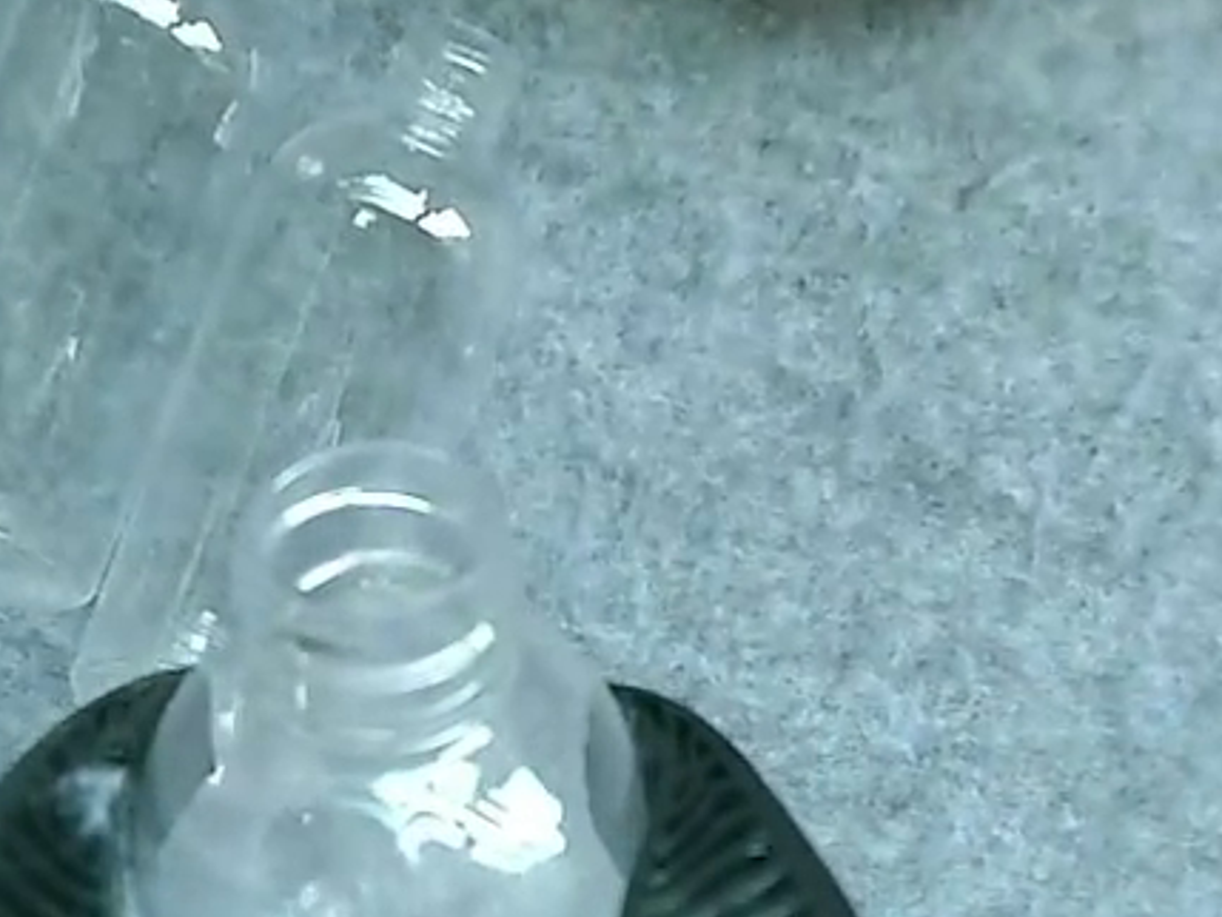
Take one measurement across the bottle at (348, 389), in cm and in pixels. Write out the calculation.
Real size ~ 4.7 cm
Endpoints: (196, 329), (461, 434)
Apparent size = sqrt((461 - 196)**2 + (434 - 329)**2) = 285 px
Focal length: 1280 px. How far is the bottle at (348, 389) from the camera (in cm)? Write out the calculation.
Distance = focal length * real size / apparent size = 1280 * 4.7 / 285 = 21.1 cm
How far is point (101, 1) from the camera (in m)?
0.20
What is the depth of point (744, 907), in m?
0.09
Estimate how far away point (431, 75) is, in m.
0.21
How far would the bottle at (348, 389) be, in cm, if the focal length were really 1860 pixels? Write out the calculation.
Distance = focal length * real size / apparent size = 1860 * 4.7 / 285 = 30.7 cm
